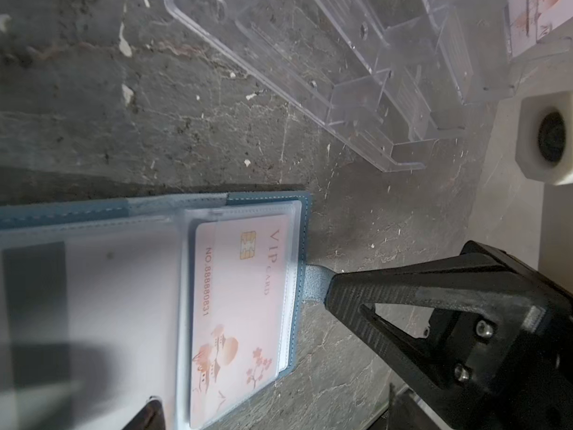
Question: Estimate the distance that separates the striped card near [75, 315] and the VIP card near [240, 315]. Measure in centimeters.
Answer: Just about 7.0 centimeters.

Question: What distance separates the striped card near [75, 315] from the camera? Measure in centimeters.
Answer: Maybe 9.0 centimeters.

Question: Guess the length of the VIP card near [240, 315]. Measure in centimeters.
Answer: Probably 9.0 centimeters.

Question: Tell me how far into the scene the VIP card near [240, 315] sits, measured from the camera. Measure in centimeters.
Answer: Around 14.6 centimeters.

